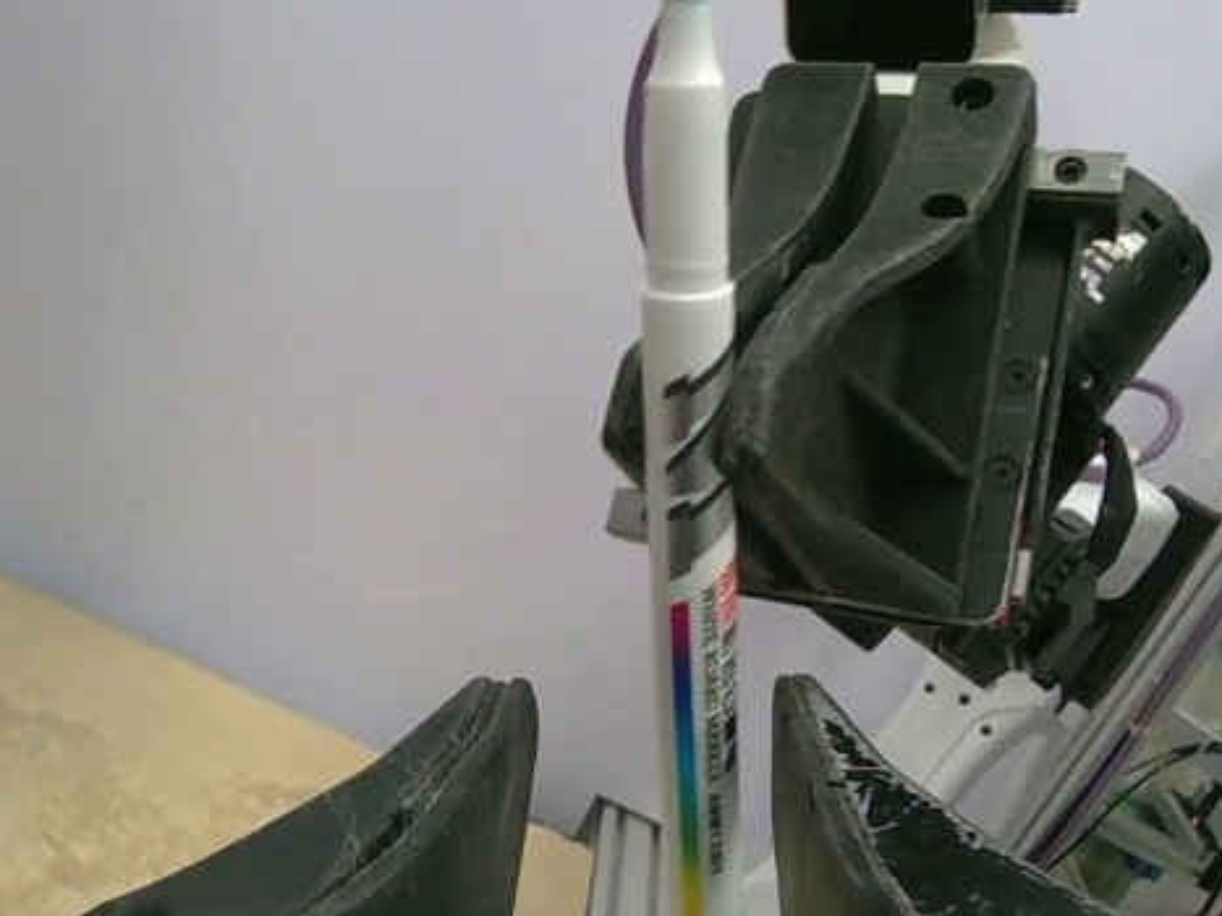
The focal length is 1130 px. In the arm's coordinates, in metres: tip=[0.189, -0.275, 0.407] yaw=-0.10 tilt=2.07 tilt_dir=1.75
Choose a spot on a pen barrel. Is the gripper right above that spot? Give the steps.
Pen barrel: pixel (686, 317)
Where the gripper would land: (650, 693)
Error right in the picture ~ -0.019 m, ignoring height (the point only appears right of the landing spot because of the viewpoint)
Error up in the picture ~ -0.016 m, ignoring height (the point only appears above the landing spot because of the viewpoint)
Picture right, in the arm's axes = (cos(yaw), sin(yaw)) = (cos(-0.10), sin(-0.10)) = (0.995, -0.100)
Picture up, in the arm's axes = (-sin(yaw), cos(yaw)) = (0.100, 0.995)
Move = error right * picture right + error up * picture up = -0.019 * (0.995, -0.100) + (-0.016) * (0.100, 0.995) = (-0.021, -0.014) m
New position = tip + move = (0.189, -0.275) + (-0.021, -0.014) = (0.168, -0.289) m
Length of the move = sqrt((-0.021)**2 + (-0.014)**2) = 0.025 m
Lined up (within 0.02 m)? 0.025 >= 0.02, so no
